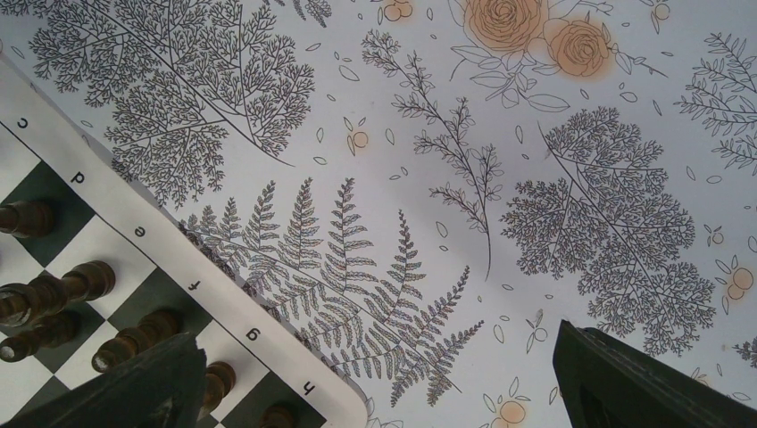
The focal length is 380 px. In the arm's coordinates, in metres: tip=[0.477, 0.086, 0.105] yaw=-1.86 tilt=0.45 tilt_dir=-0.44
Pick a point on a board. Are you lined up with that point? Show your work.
Board: pixel (112, 229)
Spot straight below the gripper: (377, 287)
Error right in the image ≈ -0.128 m
Error up in the image ≈ 0.030 m
Image right, in the arm's axes = (cos(yaw), sin(yaw)) = (cos(-1.86), sin(-1.86)) = (-0.285, -0.958)
Image up, in the arm's axes = (-sin(yaw), cos(yaw)) = (0.958, -0.285)
Move = error right × image right + error up × image up = -0.128 × (-0.285, -0.958) + 0.030 × (0.958, -0.285) = (0.065, 0.114) m
Target = tip + move = (0.477, 0.086) + (0.065, 0.114) = (0.542, 0.200) m
Length of the move = √(0.065² + 0.114²) = 0.131 m
Lined up (within 0.02 m)? 0.131 ≥ 0.02, so no
